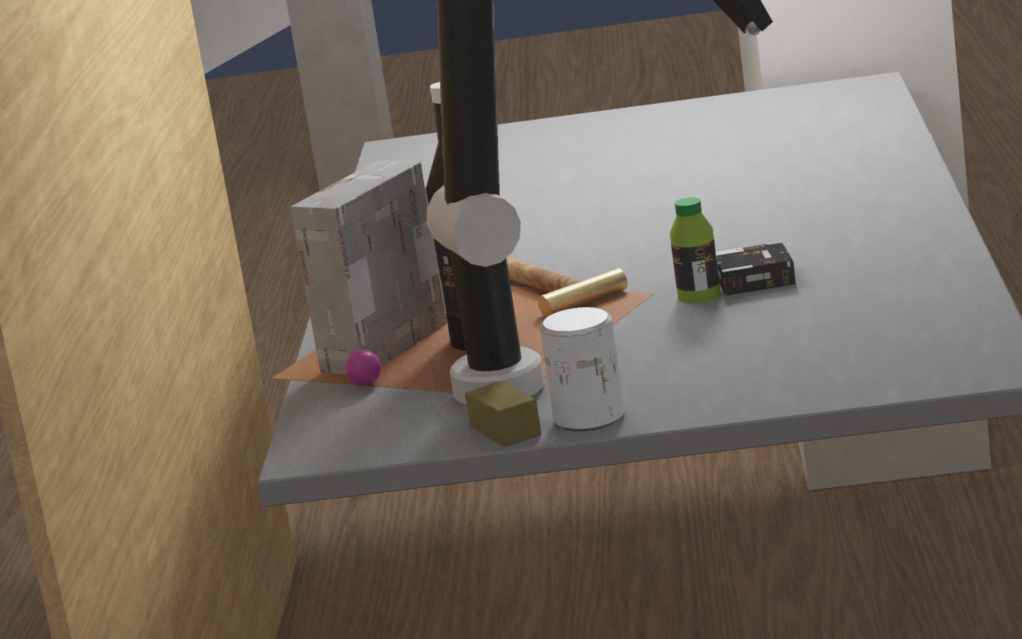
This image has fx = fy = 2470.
nearer to lens (the can at x=582, y=369 / the hammer at x=565, y=286) ... can
nearer to lens (pixel x=683, y=156 / pixel x=427, y=244) ... pixel x=427, y=244
nearer to lens (pixel x=905, y=194 / pixel x=472, y=297) ... pixel x=472, y=297
the box at x=369, y=263 camera depth (feet) ... 9.0
